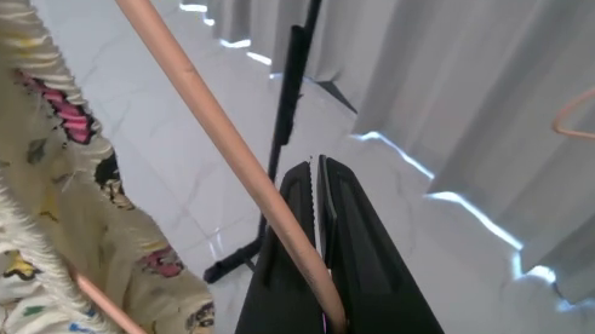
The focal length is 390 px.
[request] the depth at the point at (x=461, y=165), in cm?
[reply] 148.4 centimetres
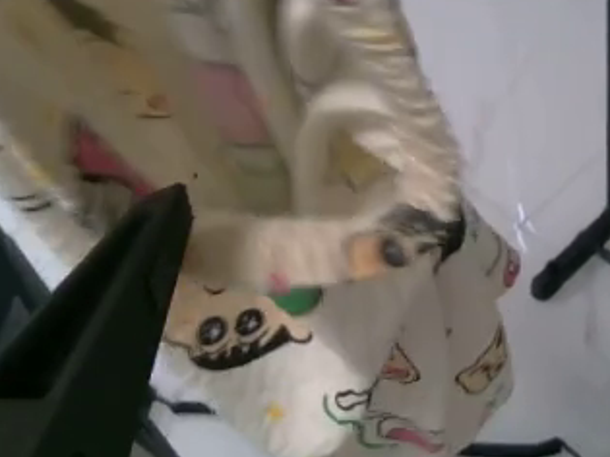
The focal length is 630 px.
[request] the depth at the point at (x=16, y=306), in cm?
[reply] 40.8 centimetres
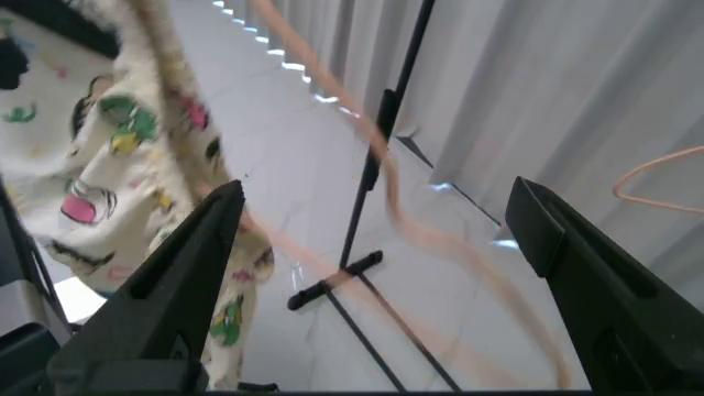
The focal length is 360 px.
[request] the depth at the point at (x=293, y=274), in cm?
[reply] 126.4 centimetres
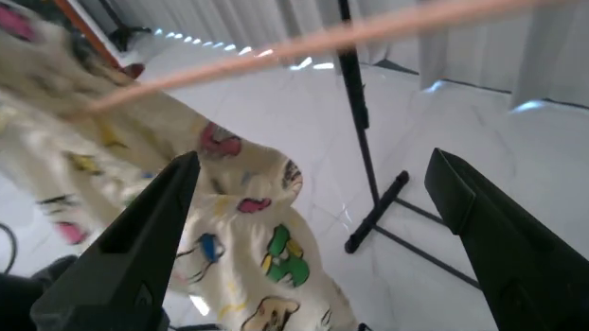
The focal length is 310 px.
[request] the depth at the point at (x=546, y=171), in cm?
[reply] 109.5 centimetres
